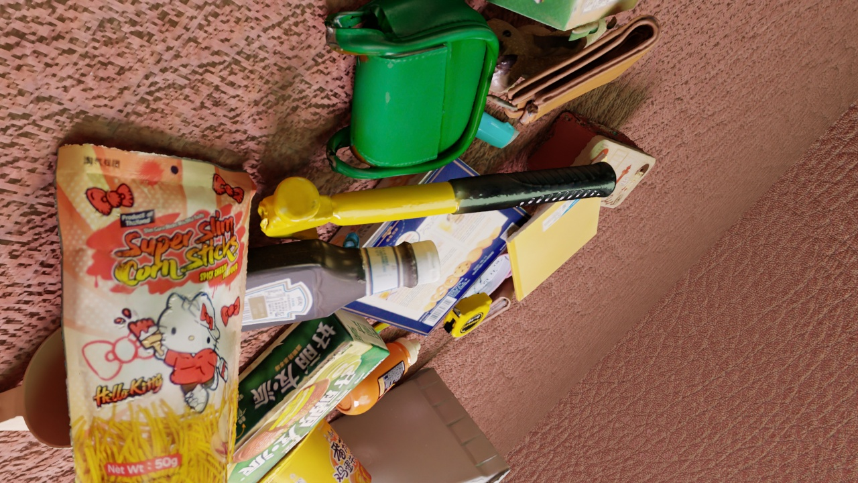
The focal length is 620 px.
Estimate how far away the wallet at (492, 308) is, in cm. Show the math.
Opposite edges: (452, 325), (514, 287)
True size ≈ 10.1 cm
Size in pixels = √((514 - 452)² + (325 - 287)²) = 73 px
Depth = focal length · true size / size in pixels = 620 · 10.1 / 73 = 85.8 cm
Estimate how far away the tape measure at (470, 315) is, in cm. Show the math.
Opposite edges: (447, 332), (486, 293)
True size ≈ 6.6 cm
Size in pixels = √((486 - 447)² + (332 - 293)²) = 55 px
Depth = focal length · true size / size in pixels = 620 · 6.6 / 55 = 74.4 cm
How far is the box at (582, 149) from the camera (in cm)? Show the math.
Opposite edges: (544, 136), (638, 183)
True size ≈ 13.0 cm
Size in pixels = √((638 - 544)² + (183 - 136)²) = 105 px
Depth = focal length · true size / size in pixels = 620 · 13.0 / 105 = 76.8 cm
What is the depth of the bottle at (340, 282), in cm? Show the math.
Opposite edges: (245, 291), (438, 258)
True size ≈ 15.5 cm
Size in pixels = √((438 - 245)² + (291 - 258)²) = 196 px
Depth = focal length · true size / size in pixels = 620 · 15.5 / 196 = 49.0 cm
